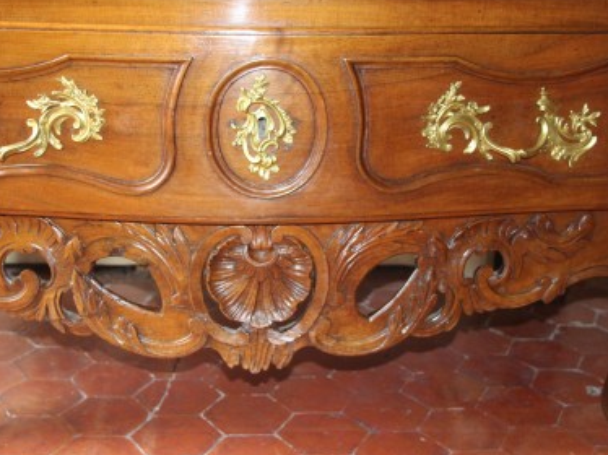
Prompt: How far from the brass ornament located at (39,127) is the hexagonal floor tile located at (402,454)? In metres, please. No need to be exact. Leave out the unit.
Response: 0.7

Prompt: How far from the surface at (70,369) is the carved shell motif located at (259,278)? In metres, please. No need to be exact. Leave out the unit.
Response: 0.5

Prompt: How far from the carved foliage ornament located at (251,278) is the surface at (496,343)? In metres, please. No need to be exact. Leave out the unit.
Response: 0.7

